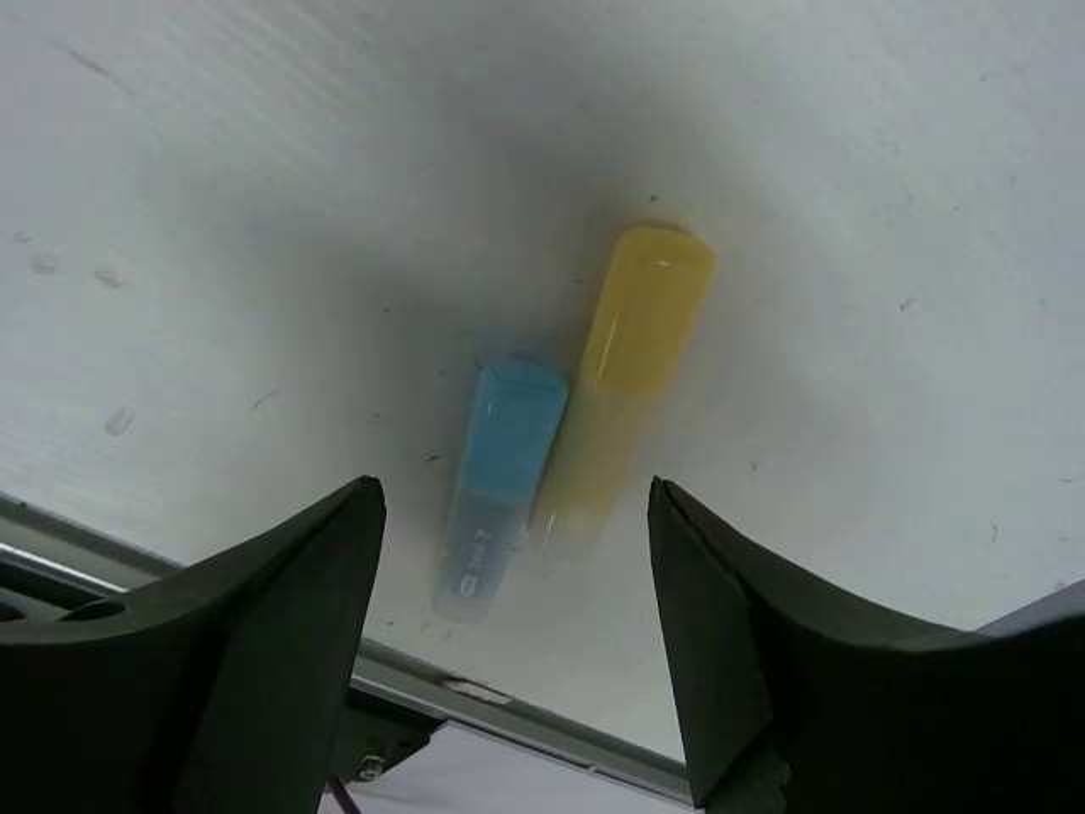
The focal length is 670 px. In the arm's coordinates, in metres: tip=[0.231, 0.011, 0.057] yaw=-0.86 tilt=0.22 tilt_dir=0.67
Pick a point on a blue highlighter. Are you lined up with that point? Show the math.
Blue highlighter: pixel (521, 394)
Going straight down, the gripper lands at: (518, 401)
Error right in the picture ≈ 0.001 m
Error up in the picture ≈ 0.003 m
Picture right, in the arm's axes = (cos(yaw), sin(yaw)) = (cos(-0.86), sin(-0.86)) = (0.652, -0.758)
Picture up, in the arm's axes = (-sin(yaw), cos(yaw)) = (0.758, 0.652)
Move = error right × picture right + error up × picture up = 0.001 × (0.652, -0.758) + 0.003 × (0.758, 0.652) = (0.003, 0.001) m
Target = tip + move = (0.231, 0.011) + (0.003, 0.001) = (0.234, 0.012) m
Distance to move = √(0.003² + 0.001²) = 0.003 m
Lined up (within 0.02 m)? 0.003 < 0.02, so yes
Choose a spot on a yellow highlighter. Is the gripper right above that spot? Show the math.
Yellow highlighter: pixel (662, 272)
Going straight down, the gripper lands at: (518, 401)
Error right in the picture ≈ 0.034 m
Error up in the picture ≈ 0.038 m
Picture right, in the arm's axes = (cos(yaw), sin(yaw)) = (cos(-0.86), sin(-0.86)) = (0.652, -0.758)
Picture up, in the arm's axes = (-sin(yaw), cos(yaw)) = (0.758, 0.652)
Move = error right × picture right + error up × picture up = 0.034 × (0.652, -0.758) + 0.038 × (0.758, 0.652) = (0.051, -0.001) m
Target = tip + move = (0.231, 0.011) + (0.051, -0.001) = (0.282, 0.010) m
Distance to move = √(0.051² + (-0.001)²) = 0.051 m
Lined up (within 0.02 m)? 0.051 ≥ 0.02, so no
